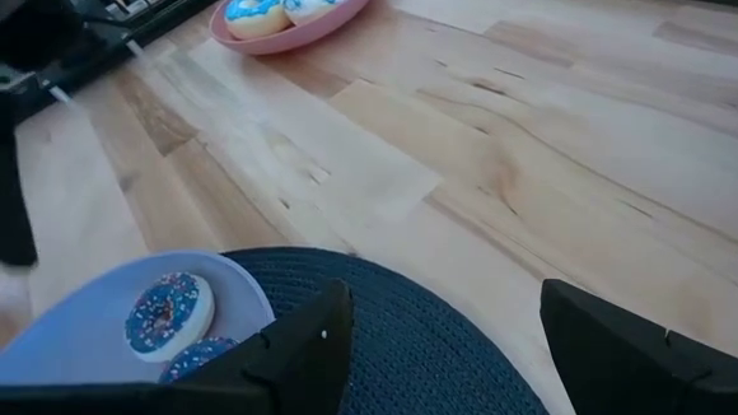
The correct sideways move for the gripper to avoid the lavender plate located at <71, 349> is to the right.
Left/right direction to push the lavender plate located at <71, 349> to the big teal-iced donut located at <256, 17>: right.
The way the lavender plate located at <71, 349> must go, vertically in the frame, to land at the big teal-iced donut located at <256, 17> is up.
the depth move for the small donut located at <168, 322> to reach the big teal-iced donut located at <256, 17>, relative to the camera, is farther
